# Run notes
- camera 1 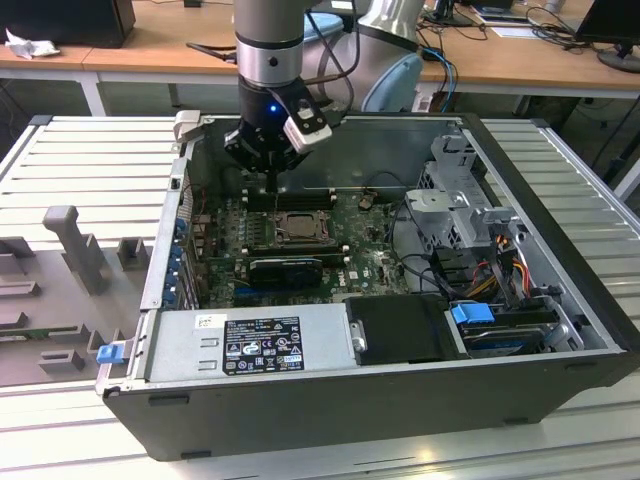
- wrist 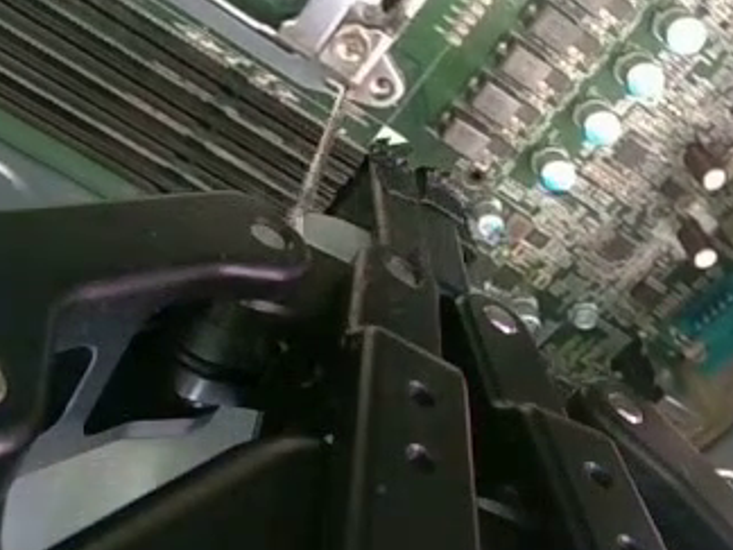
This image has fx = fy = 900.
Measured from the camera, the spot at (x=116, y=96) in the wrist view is 21 centimeters away.
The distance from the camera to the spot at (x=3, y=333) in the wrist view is 7 centimeters.
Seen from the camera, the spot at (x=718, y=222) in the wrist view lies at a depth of 23 centimeters.
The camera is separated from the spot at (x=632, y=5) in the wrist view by 20 centimeters.
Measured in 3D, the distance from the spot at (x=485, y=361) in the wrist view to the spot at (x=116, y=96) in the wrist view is 13 centimeters.
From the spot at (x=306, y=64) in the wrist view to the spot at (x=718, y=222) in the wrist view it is 11 centimeters.
